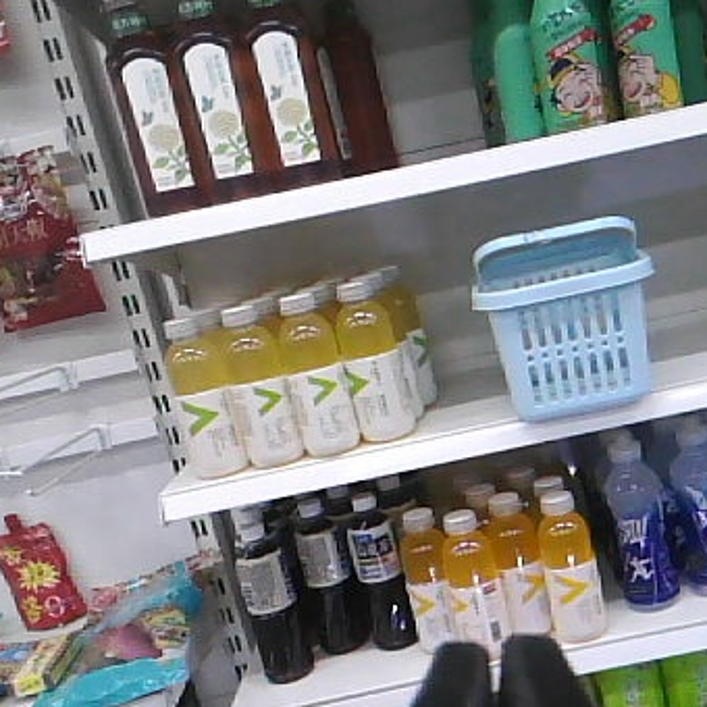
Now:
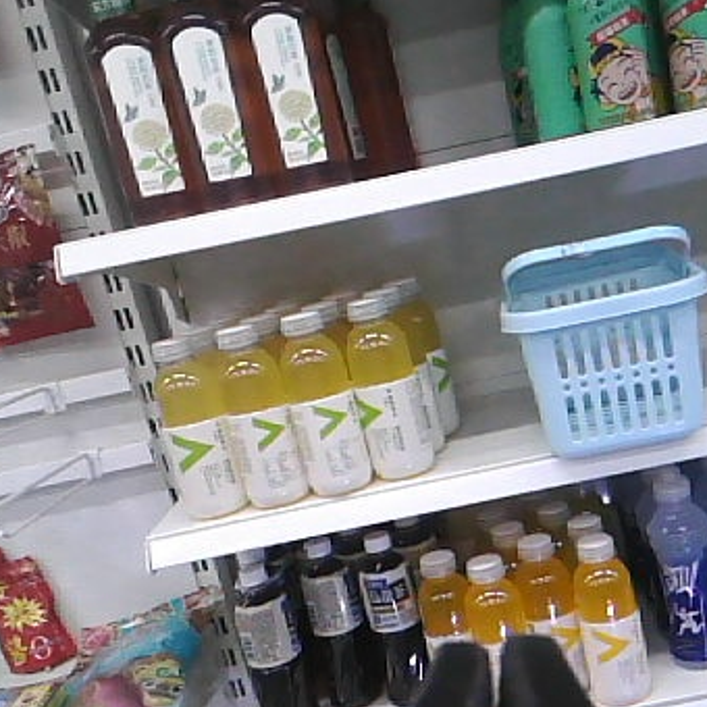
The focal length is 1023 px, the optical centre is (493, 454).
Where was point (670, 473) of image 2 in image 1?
[623, 437]
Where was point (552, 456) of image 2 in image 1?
[518, 420]
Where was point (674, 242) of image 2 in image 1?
[623, 231]
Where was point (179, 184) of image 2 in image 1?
[189, 180]
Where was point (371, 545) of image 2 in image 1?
[358, 505]
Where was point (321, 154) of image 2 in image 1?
[314, 155]
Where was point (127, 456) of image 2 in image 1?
[134, 430]
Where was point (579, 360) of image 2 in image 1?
[540, 334]
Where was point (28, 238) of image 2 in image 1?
[46, 230]
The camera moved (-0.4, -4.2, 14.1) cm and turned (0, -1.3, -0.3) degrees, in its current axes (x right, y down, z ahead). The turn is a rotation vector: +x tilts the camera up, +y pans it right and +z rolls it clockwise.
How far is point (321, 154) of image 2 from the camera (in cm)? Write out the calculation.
In image 1: (314, 155)
Lens distortion: small
Corrected for the turn = (314, 155) rotated by (0, 1.3, 0.3) degrees = (339, 155)
Parallax in x = 339 - 321 = 18 px
Pixels from centre = 339 - 493 = -154 px
Depth = (focal length * move right - pixels from centre * move ahead) / parallax = (1023 * (-0.4) - (-154) * 14.1) / 18 = (-409.2 - (-2171.4)) / 18 = 1762.2 / 18 = 97.9 cm
